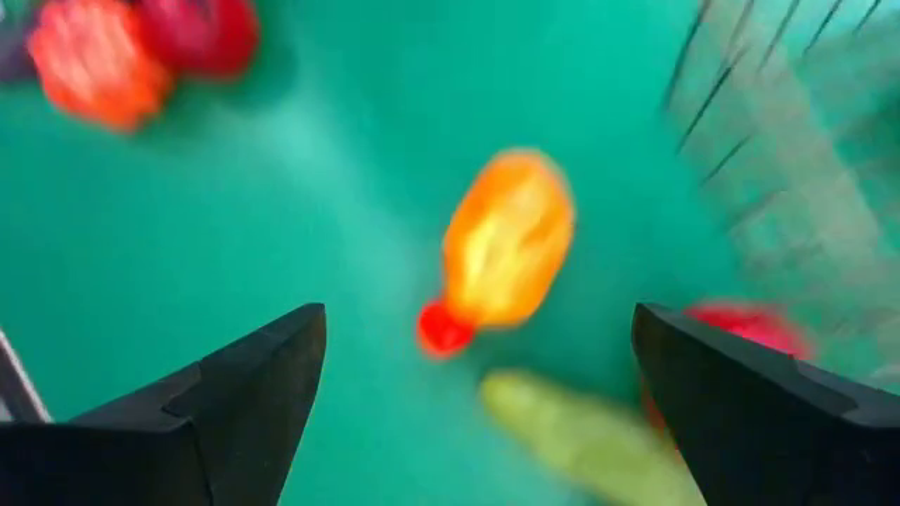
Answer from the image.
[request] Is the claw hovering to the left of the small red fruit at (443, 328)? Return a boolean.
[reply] false
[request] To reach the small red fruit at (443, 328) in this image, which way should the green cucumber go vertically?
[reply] up
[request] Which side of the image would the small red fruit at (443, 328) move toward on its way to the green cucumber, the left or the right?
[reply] right
